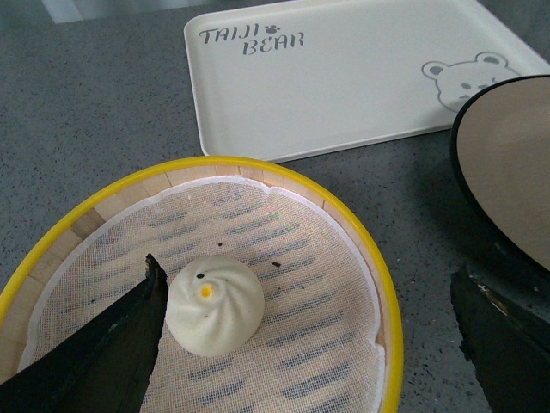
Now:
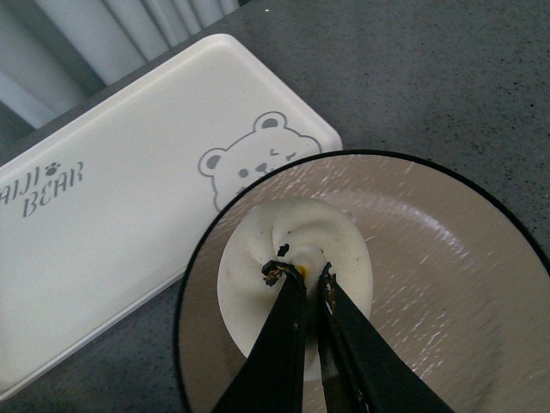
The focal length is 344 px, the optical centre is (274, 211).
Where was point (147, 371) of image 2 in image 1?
[370, 192]
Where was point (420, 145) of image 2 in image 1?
out of view
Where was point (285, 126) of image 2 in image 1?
[507, 66]
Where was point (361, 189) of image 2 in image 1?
out of view
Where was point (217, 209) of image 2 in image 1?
[441, 103]
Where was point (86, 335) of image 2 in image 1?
[317, 149]
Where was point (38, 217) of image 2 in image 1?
[257, 58]
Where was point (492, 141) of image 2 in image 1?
out of view
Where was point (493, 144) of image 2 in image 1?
out of view
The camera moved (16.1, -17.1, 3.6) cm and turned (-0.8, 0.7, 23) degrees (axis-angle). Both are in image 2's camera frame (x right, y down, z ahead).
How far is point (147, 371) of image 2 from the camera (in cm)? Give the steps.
Match in image 1: (370, 192)
Lens distortion: small
Corrected for the turn = (370, 192) rotated by (0.8, -0.7, -23) degrees = (350, 152)
Parallax in y = 152 - 371 = -219 px
Pixels from centre = 152 - 211 = -59 px
Depth = (focal length * move down - pixels from centre * move ahead) / parallax = (344 * (-17.1) - (-59) * 3.6) / (-219) = (-5882.4 - (-212.4)) / (-219) = -5670 / (-219) = 25.9 cm
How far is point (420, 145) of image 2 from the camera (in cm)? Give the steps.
Match in image 1: out of view, so can't triangulate
Depth ~ 29.0 cm
